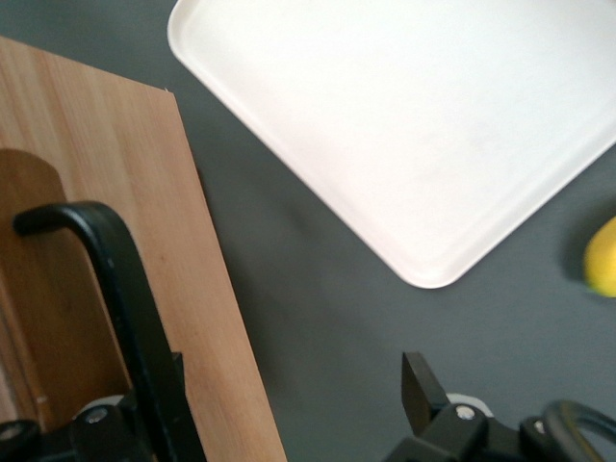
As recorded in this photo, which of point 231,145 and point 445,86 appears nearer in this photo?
point 445,86

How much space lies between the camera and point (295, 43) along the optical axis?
34.8 cm

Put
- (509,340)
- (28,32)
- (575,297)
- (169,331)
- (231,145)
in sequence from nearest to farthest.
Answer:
1. (169,331)
2. (575,297)
3. (509,340)
4. (231,145)
5. (28,32)

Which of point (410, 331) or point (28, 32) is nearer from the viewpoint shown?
point (410, 331)

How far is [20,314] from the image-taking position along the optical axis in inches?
4.64

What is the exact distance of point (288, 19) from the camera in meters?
0.346

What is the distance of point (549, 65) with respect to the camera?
0.952 ft

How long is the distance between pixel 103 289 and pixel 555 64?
1.130 ft

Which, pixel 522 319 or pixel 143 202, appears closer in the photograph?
pixel 143 202

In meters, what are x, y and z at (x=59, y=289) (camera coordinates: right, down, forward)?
(-0.091, 0.021, 0.132)

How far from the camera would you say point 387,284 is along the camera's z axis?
36.1cm

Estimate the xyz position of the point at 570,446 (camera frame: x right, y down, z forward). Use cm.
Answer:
(5.7, 4.8, 8.2)

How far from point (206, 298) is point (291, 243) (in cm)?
17.0

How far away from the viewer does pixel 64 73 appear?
0.171 metres

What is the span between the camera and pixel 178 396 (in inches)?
4.73

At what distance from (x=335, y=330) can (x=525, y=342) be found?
0.177 metres

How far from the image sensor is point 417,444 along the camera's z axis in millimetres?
77

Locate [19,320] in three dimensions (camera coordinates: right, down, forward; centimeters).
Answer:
(-9.3, 2.8, 11.7)

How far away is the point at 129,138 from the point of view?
20.3cm

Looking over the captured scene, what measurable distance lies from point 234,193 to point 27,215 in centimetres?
27.8

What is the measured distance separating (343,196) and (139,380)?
273mm

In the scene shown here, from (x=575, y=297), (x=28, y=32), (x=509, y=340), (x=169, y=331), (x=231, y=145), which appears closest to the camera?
(x=169, y=331)

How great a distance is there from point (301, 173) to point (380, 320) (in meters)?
0.166
